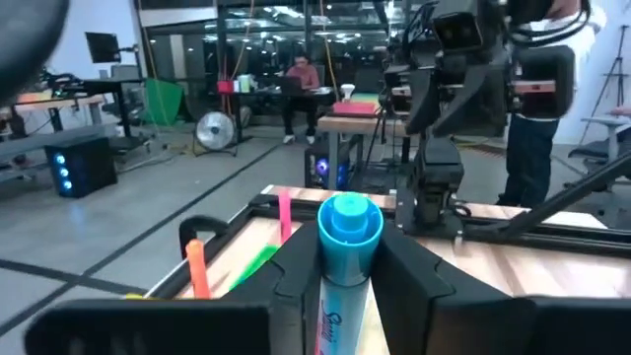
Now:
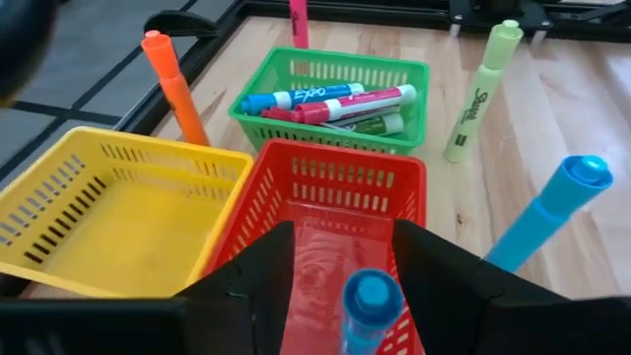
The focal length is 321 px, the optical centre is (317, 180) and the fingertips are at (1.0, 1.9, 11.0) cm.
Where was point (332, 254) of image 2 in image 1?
out of view
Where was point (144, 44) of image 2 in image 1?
[189, 250]
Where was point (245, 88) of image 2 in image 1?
[244, 271]
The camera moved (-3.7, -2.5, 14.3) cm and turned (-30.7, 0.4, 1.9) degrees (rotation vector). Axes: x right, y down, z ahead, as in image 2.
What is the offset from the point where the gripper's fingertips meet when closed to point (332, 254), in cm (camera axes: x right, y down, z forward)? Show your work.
In image 1: out of view, so can't triangulate
Depth by eye ~ 23.3 cm
Right of the camera = (x - centre x) * depth / focal length = (332 - 317) * 23.3 / 321 = 1.1 cm
Down from the camera = (y - centre y) * depth / focal length = (254 - 180) * 23.3 / 321 = 5.4 cm
Offset = (right, down, depth) - fingertips = (1.1, 5.4, 23.3) - (1.0, 1.9, 11.0) = (0.1, 3.5, 12.3) cm
Is that point where the fingertips would close? no
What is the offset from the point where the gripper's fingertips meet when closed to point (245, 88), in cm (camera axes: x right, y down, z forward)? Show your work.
In image 1: (244, 271)
Lens distortion: small, but the point shifts too little to triangulate reliably
Depth by eye ~ 27.2 cm
Right of the camera = (x - centre x) * depth / focal length = (245 - 317) * 27.2 / 321 = -6.1 cm
Down from the camera = (y - centre y) * depth / focal length = (88 - 180) * 27.2 / 321 = -7.8 cm
Offset = (right, down, depth) - fingertips = (-6.1, -7.8, 27.2) - (1.0, 1.9, 11.0) = (-7.1, -9.7, 16.2) cm
Is that point where the fingertips would close? no
